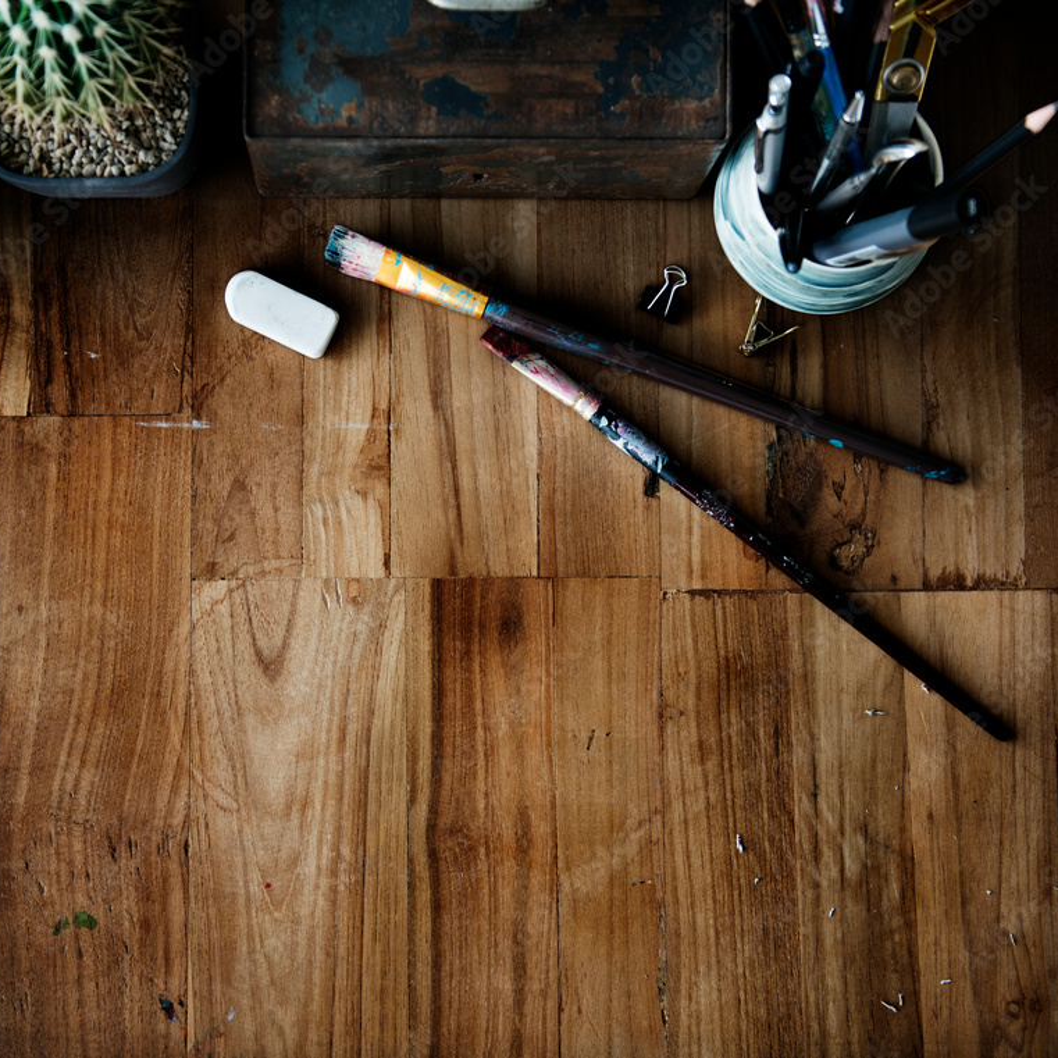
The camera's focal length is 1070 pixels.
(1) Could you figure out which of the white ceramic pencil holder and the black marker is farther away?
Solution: The white ceramic pencil holder
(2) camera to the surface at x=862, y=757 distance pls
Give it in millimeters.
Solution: 445 mm
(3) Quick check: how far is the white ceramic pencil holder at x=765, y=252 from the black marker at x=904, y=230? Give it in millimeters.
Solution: 64 mm
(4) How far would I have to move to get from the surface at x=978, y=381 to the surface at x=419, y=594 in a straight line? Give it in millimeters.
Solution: 250 mm
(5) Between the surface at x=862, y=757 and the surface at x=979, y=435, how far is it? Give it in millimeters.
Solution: 143 mm
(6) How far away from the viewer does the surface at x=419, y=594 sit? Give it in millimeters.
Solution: 446 mm
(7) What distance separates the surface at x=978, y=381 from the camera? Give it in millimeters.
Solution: 447 mm
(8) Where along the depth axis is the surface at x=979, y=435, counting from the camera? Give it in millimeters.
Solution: 447 mm
